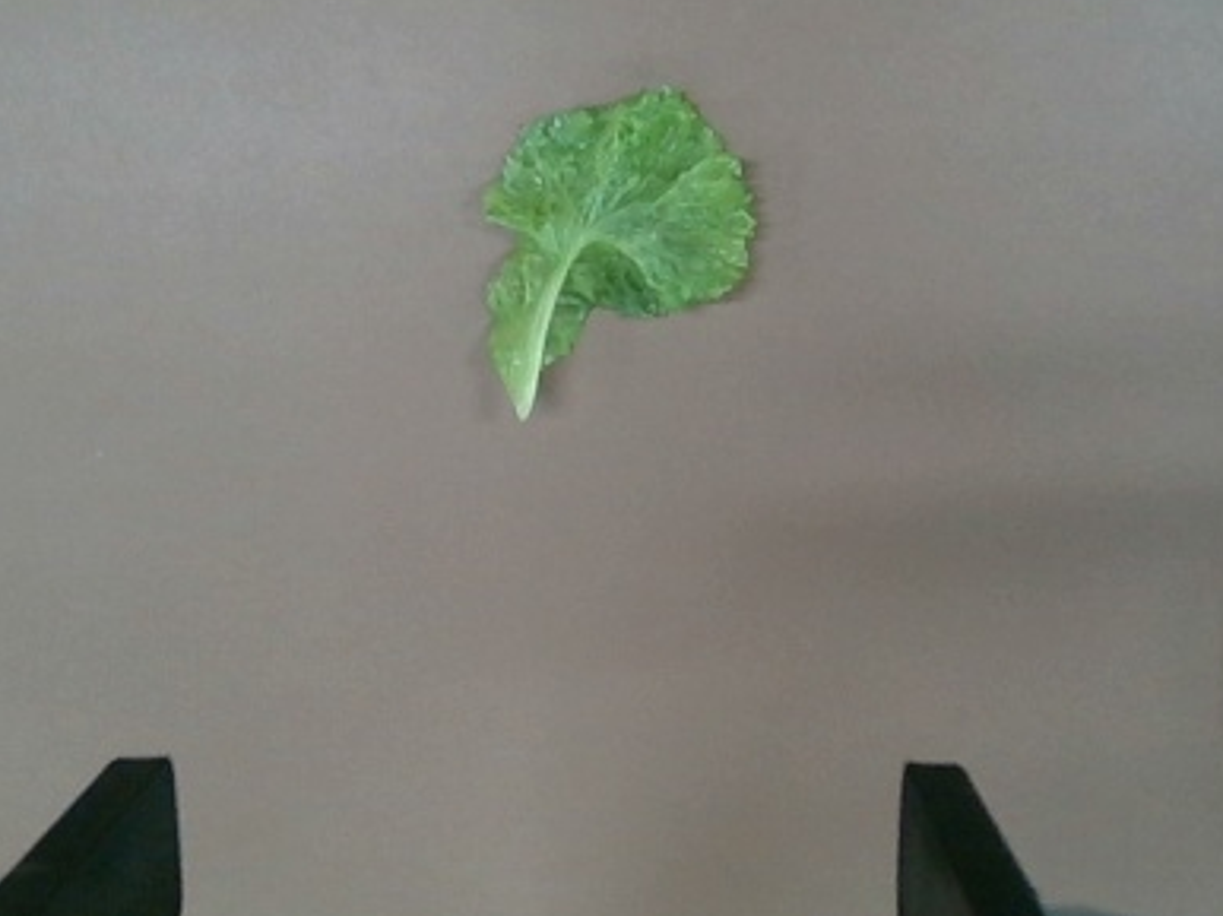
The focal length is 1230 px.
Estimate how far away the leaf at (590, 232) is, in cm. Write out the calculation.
Real span ≈ 13.6 cm
Opposite edges: (490, 293), (726, 151)
Span in pixels = √((726 − 490)² + (293 − 151)²) = 275 px
Distance = focal length × real span ÷ span in pixels = 1230 × 13.6 ÷ 275 = 60.8 cm
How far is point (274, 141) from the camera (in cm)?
61.4
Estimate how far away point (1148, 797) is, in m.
0.652
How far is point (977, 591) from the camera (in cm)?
63.9
